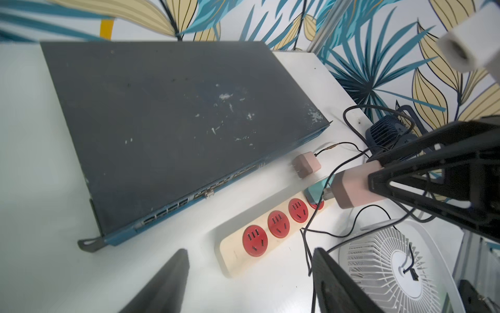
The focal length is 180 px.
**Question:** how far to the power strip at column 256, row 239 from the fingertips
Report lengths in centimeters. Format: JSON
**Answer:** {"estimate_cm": 15.3}

